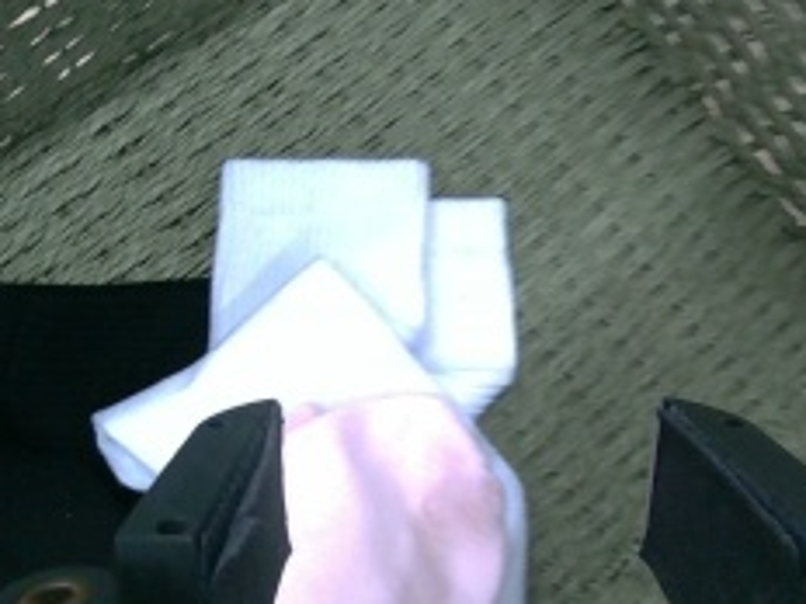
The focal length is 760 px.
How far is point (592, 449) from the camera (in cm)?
26.9
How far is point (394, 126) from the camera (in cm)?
27.6
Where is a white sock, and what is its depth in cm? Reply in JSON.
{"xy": [338, 210], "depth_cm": 25.0}
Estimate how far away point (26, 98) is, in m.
0.25
